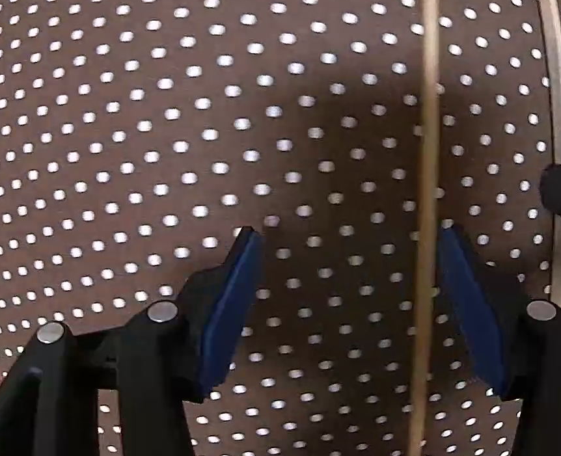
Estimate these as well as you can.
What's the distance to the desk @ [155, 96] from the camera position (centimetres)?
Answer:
12.1 centimetres.
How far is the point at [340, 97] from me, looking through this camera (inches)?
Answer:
4.6 inches.
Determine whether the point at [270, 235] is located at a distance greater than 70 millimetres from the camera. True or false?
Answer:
True.
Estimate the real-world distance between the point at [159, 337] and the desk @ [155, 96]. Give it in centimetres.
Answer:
7.8 centimetres.
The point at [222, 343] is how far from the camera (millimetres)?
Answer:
89 millimetres.
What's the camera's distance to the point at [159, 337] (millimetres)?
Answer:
79 millimetres.
